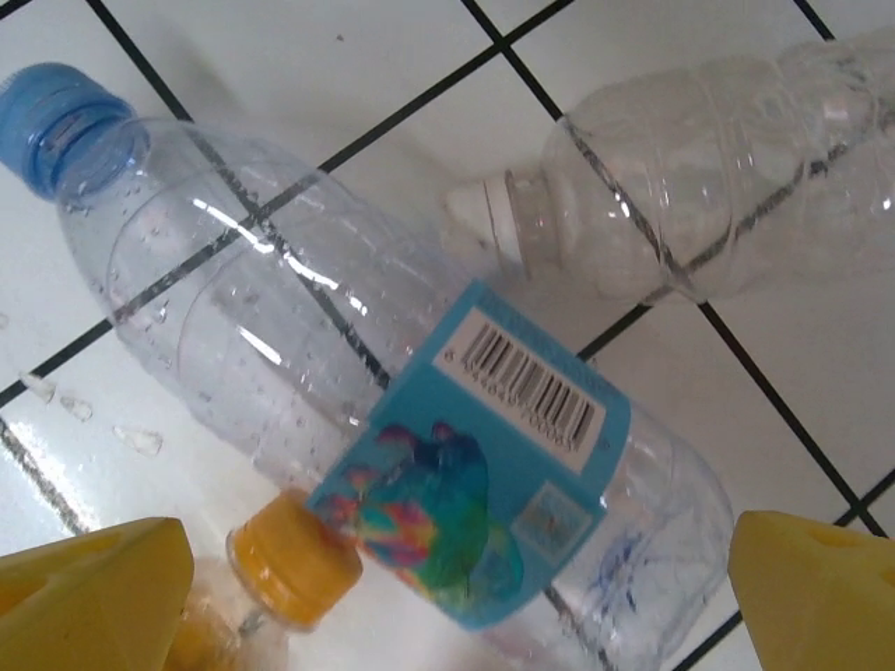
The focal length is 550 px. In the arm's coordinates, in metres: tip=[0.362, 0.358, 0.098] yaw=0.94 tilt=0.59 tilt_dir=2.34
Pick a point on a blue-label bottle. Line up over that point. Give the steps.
Blue-label bottle: pixel (399, 420)
Going straight down, the gripper lands at: (450, 526)
Error right in the image ≈ -0.009 m
Error up in the image ≈ 0.021 m
Image right, in the arm's axes = (cos(yaw), sin(yaw)) = (cos(0.94), sin(0.94)) = (0.590, 0.808)
Image up, in the arm's axes = (-sin(yaw), cos(yaw)) = (-0.808, 0.590)
Move = error right × image right + error up × image up = -0.009 × (0.590, 0.808) + 0.021 × (-0.808, 0.590) = (-0.022, 0.005) m
Goal = tip + move = (0.362, 0.358) + (-0.022, 0.005) = (0.340, 0.363) m
Distance to move = √((-0.022)² + 0.005²) = 0.023 m
Already lined up (within 0.02 m)? 0.023 ≥ 0.02, so no
